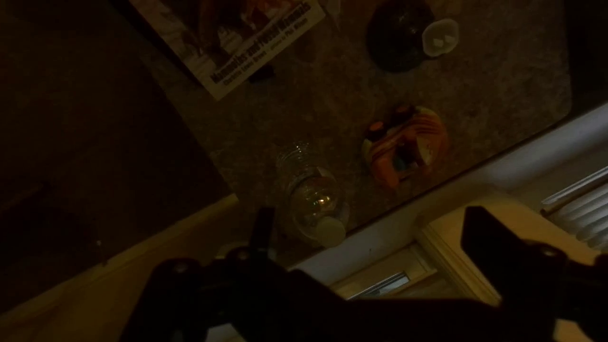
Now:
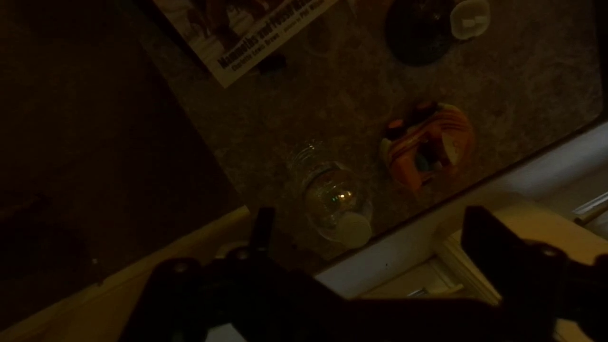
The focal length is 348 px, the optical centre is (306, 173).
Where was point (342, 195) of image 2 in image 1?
[321, 200]
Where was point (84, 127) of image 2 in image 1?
[83, 116]
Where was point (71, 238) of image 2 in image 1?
[75, 221]
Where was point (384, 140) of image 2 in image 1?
[365, 141]
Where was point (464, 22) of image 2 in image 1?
[435, 41]
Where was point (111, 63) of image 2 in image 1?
[107, 54]
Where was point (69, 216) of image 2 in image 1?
[73, 201]
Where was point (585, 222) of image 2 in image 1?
[549, 213]
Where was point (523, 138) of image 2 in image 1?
[496, 136]
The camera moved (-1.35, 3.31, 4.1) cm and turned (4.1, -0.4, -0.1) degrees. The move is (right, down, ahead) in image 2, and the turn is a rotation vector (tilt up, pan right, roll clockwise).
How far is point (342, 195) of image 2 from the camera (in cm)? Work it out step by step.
Match in image 1: (321, 200)
Lens distortion: small
With the camera's turn undone = (321, 200) rotated by (-4.1, 0.4, 0.1) degrees = (323, 225)
Shift in y = 225 - 195 = 30 px
Pixels from centre = 225 - 173 = 52 px
Depth = (focal length * move down - pixels from centre * move ahead) / shift = (348 * 3.31 - 52 * 4.1) / 30 = (1151.88 - 213.2) / 30 = 938.68 / 30 = 31.3 cm
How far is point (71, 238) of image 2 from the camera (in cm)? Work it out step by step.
Match in image 1: (75, 221)
Lens distortion: small
With the camera's turn undone = (75, 221) rotated by (-4.1, 0.4, 0.1) degrees = (76, 246)
Shift in y = 246 - 238 = 8 px, too small to triangulate
Depth ~ 98.4 cm
